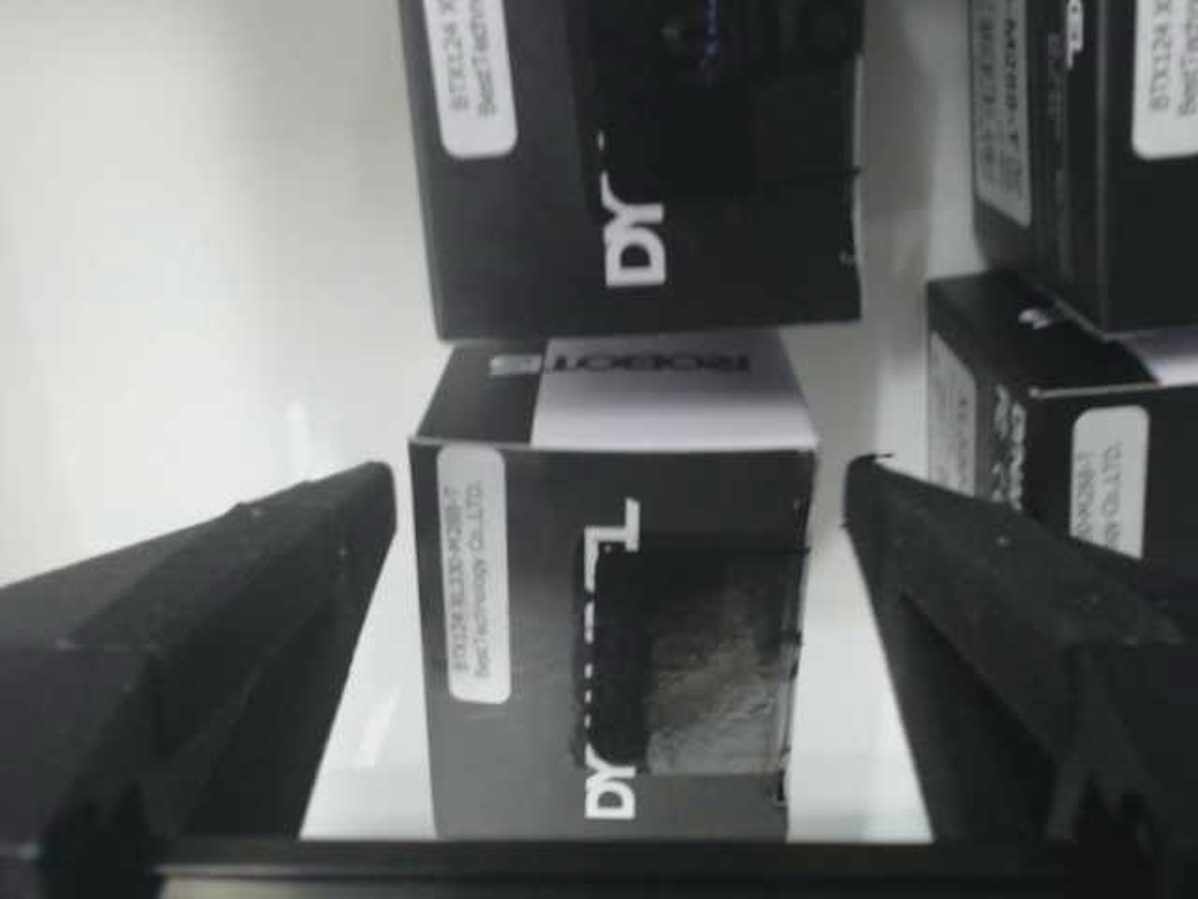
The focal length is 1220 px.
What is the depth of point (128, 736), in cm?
8.7
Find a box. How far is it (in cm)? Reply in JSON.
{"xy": [613, 487], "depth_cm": 14.0}
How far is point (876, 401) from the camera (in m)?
0.194
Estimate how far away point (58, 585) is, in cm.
10.4
